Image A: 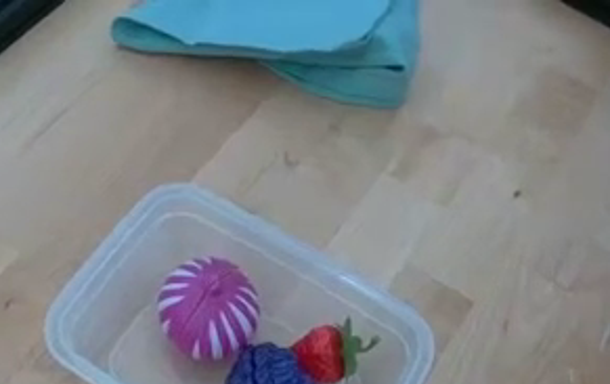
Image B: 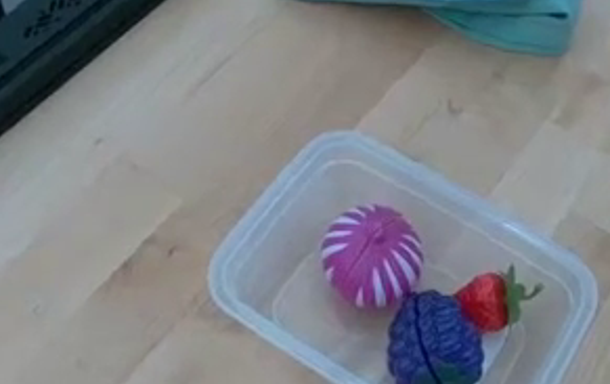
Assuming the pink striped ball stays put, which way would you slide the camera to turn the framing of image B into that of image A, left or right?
right
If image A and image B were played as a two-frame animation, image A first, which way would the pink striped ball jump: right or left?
right
